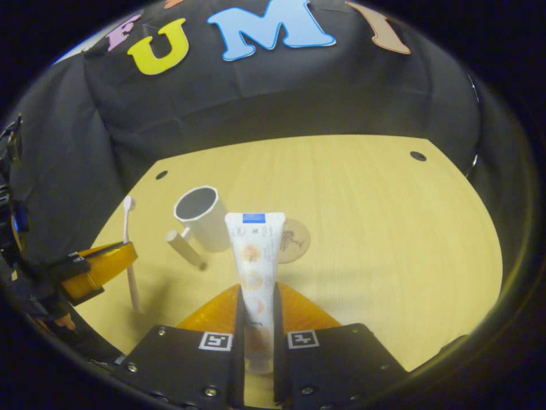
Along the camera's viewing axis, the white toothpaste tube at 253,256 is 115 millimeters out.
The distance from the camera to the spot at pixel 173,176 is 546 millimeters.
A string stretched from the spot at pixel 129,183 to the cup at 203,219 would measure 989 millimeters.
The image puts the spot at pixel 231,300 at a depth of 111 millimeters.
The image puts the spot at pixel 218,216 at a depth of 256 millimeters.
